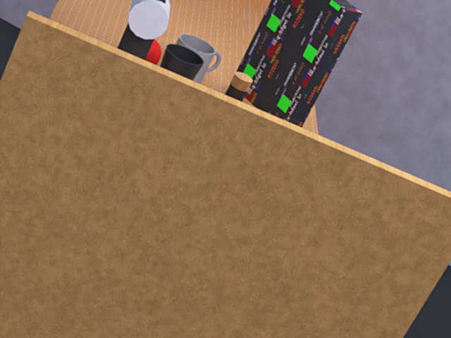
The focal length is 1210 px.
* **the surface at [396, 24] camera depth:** 4.49 m.
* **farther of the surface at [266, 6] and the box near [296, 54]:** The surface at [266, 6].
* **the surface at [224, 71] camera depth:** 2.75 m.
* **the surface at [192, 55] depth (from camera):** 2.45 m.
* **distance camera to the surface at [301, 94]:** 2.55 m.
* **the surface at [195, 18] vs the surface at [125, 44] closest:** The surface at [125, 44].
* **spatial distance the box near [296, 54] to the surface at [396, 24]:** 2.01 m.
